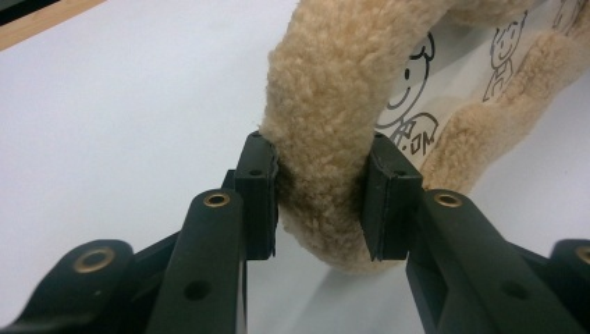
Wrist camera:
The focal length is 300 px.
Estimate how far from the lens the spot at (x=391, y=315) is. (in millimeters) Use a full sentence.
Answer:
The range from the camera to the spot at (x=391, y=315) is 129 millimeters.
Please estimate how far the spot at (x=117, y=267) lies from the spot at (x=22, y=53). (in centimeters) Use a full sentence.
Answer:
Going straight from the spot at (x=117, y=267) to the spot at (x=22, y=53) covers 31 centimeters.
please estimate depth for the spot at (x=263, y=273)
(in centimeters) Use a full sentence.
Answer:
In this image, the depth of the spot at (x=263, y=273) is roughly 14 centimeters.
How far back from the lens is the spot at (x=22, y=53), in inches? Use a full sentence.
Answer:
The z-distance from the camera to the spot at (x=22, y=53) is 10 inches.
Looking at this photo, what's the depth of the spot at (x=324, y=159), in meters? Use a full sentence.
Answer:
In camera coordinates, the spot at (x=324, y=159) has a depth of 0.09 meters.
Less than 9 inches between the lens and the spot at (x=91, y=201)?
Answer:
yes
